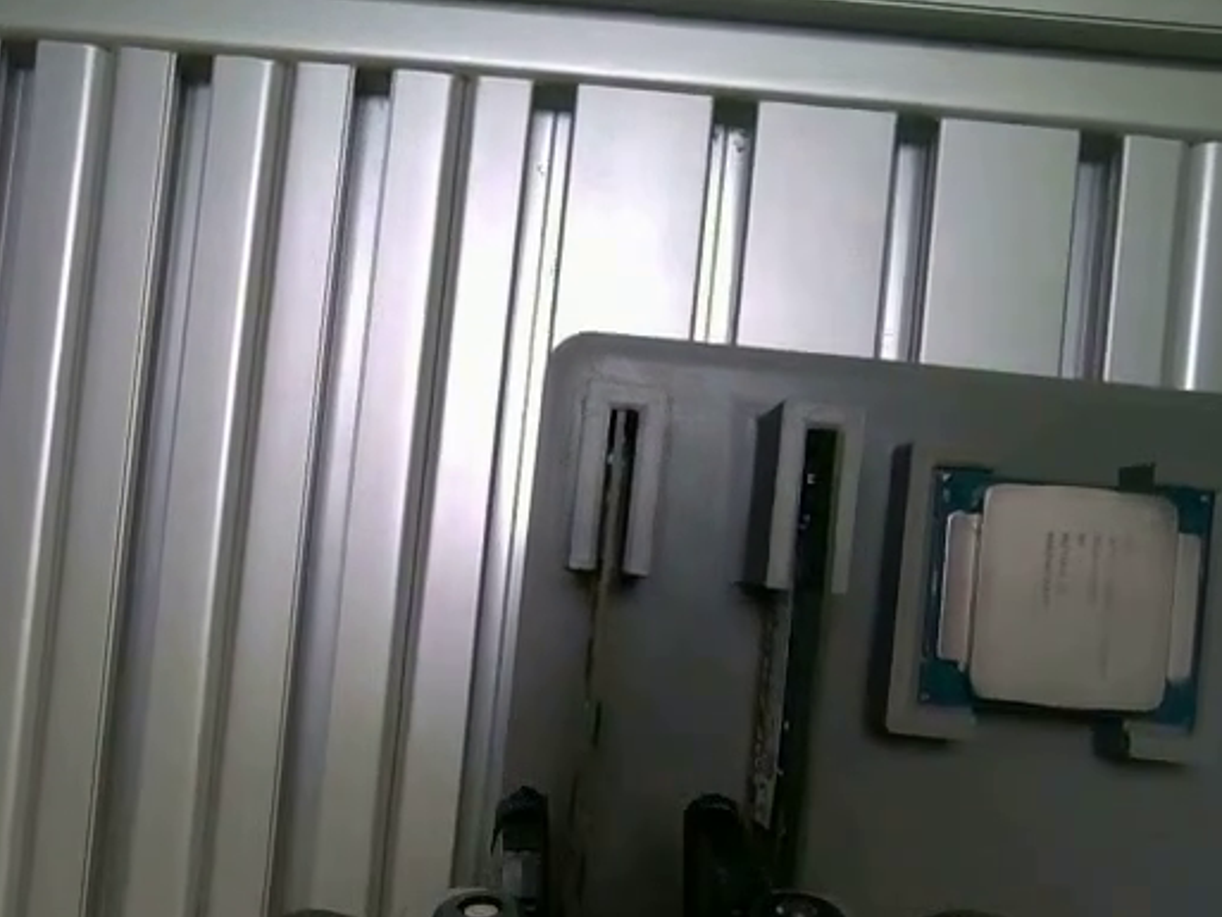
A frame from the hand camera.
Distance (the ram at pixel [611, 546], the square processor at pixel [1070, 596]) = 8.9 centimeters
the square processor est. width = 5.2 centimeters
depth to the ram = 16.9 centimeters
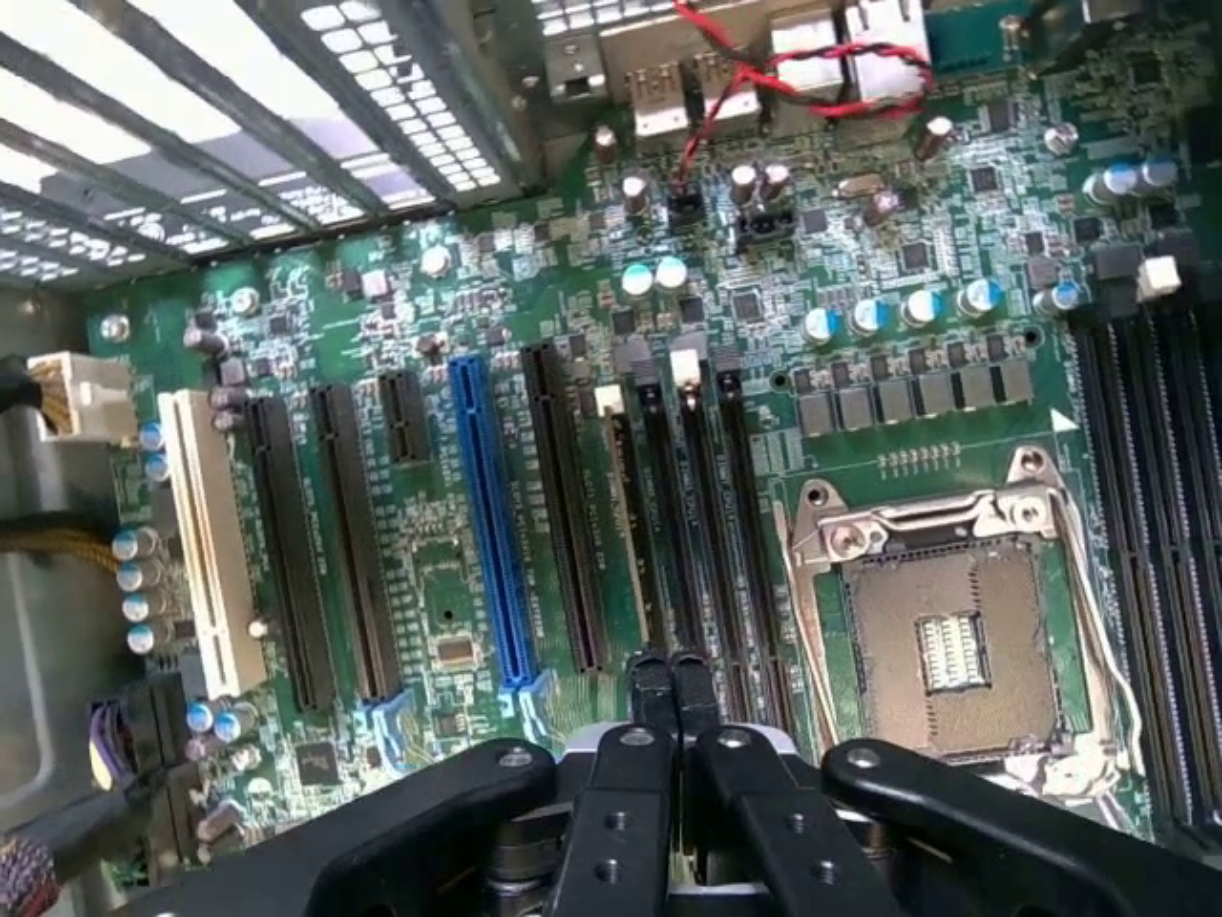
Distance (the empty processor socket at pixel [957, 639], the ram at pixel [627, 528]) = 9.3 centimeters
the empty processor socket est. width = 4.7 centimeters
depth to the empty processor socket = 19.8 centimeters
